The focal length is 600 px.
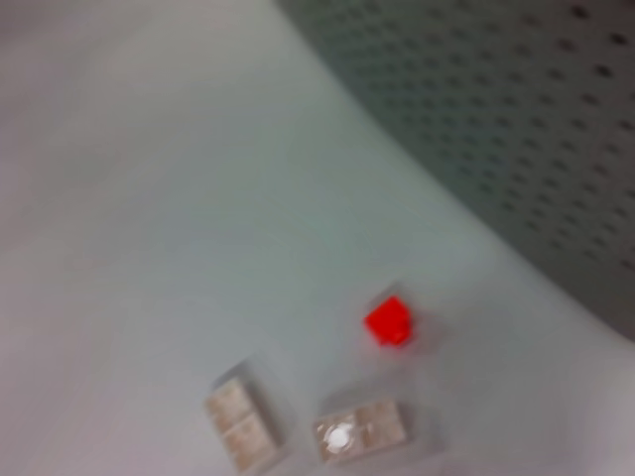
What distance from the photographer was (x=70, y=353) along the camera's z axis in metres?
0.260

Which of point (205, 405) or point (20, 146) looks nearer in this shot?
point (205, 405)

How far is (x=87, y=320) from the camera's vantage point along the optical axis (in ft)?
0.869

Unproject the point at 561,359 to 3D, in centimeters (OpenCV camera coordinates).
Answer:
(9.1, 4.6, 23.1)

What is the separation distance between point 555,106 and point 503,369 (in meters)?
0.120

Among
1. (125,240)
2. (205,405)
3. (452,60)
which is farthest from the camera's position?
(125,240)

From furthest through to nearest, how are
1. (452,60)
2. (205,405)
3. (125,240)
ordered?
(125,240), (205,405), (452,60)

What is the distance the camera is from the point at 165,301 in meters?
0.263

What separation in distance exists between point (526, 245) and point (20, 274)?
0.222 meters

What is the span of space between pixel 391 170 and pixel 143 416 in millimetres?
149

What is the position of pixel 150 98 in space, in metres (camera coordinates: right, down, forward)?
(-0.088, -0.072, 0.307)

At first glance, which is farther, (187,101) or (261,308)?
(187,101)

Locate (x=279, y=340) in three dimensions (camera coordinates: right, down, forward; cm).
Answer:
(-1.8, 4.2, 24.9)

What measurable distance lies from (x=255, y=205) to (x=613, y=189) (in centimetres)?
16.2

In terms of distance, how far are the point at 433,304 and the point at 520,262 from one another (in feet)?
0.130

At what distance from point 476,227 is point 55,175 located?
0.202 metres

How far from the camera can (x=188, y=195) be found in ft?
0.923

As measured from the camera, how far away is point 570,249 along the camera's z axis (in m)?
0.195

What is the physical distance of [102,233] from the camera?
28.0cm

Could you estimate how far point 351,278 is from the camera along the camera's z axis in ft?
0.835

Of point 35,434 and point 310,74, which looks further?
point 310,74

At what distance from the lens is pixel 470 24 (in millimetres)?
155

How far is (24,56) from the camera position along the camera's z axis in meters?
0.331
